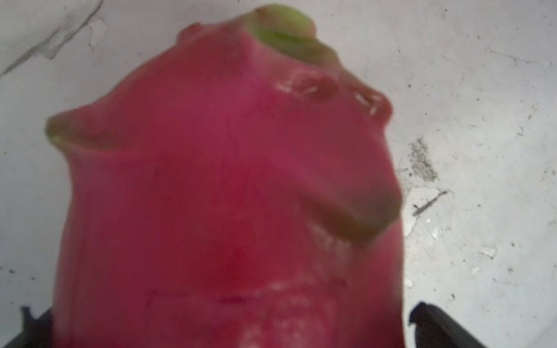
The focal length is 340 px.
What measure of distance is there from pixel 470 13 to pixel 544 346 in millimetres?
137

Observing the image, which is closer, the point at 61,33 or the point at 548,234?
the point at 61,33

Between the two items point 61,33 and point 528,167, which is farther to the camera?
point 528,167

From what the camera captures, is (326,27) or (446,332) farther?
(326,27)

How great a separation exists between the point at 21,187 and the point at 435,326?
0.14 meters

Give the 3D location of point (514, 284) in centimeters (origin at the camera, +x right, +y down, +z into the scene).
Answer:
(9.9, 4.2, 15.9)

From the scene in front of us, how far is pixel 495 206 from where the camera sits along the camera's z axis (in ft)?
0.50

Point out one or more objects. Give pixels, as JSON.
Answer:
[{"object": "dragon fruit", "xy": [226, 200]}]

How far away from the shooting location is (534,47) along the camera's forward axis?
14.9cm

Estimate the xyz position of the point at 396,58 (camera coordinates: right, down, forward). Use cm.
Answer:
(4.7, -4.5, 13.9)

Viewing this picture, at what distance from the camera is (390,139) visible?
5.61 inches

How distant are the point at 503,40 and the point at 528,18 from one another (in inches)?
0.58

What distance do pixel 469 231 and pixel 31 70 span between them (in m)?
0.18

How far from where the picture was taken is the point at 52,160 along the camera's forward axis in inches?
4.75

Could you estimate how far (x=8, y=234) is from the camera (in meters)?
0.12

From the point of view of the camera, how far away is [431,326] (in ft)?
0.31

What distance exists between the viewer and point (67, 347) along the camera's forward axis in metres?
0.07

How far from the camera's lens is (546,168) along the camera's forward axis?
0.16 metres
